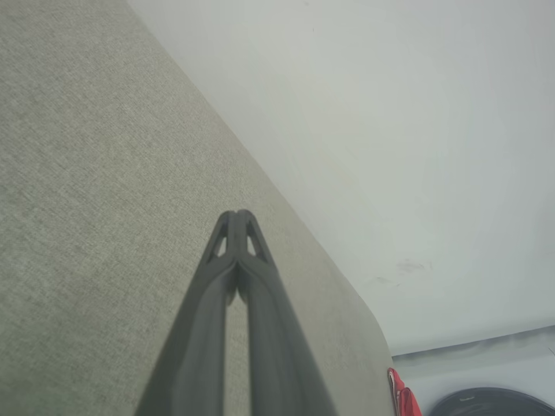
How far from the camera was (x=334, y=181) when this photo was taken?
70.3cm

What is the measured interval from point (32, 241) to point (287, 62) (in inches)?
20.88

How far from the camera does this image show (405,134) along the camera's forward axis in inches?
24.76

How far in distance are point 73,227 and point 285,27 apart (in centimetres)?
51.3

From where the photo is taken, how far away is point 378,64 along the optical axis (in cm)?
54.3

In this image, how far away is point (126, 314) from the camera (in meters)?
0.160

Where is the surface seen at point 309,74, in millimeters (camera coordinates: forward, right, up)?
(554, 62, 264)

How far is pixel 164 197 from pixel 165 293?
0.248 feet

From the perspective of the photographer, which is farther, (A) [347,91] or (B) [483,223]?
(B) [483,223]

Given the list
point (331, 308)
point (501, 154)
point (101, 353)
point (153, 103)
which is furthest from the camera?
point (501, 154)

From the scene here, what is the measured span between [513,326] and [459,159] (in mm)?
821

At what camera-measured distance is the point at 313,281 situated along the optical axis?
39.6 cm

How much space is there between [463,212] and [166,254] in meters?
0.789

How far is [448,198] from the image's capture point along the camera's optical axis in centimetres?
73.4

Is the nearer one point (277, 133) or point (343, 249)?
point (277, 133)

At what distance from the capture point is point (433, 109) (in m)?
0.597

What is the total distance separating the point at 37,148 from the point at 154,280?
10.8 centimetres

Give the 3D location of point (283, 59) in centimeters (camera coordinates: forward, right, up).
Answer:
(53.8, 1.3, 28.8)

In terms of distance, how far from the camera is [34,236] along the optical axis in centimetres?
13.3

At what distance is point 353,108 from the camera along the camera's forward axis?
59.5 cm

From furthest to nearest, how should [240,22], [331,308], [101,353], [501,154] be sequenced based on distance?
[501,154] → [240,22] → [331,308] → [101,353]

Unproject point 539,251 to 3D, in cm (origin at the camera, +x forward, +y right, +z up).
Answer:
(85.2, 74.6, -12.3)

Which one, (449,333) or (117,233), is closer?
(117,233)
